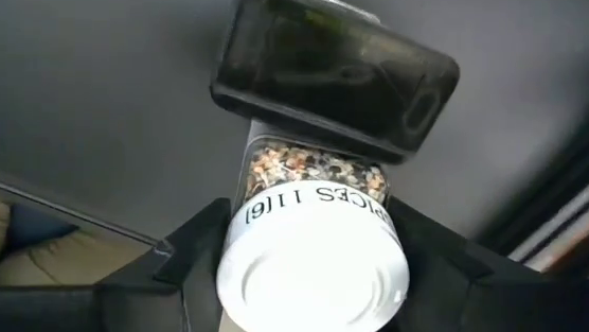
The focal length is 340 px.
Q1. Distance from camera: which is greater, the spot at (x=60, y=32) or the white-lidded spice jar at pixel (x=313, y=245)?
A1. The spot at (x=60, y=32)

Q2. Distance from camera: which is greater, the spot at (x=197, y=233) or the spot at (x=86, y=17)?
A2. The spot at (x=86, y=17)

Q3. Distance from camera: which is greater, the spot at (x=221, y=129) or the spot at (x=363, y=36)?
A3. The spot at (x=221, y=129)

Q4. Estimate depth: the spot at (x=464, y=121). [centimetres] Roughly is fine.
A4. About 18 cm

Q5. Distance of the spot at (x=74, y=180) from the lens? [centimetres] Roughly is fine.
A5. About 20 cm

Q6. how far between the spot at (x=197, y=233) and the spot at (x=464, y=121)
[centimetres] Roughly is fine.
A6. About 16 cm

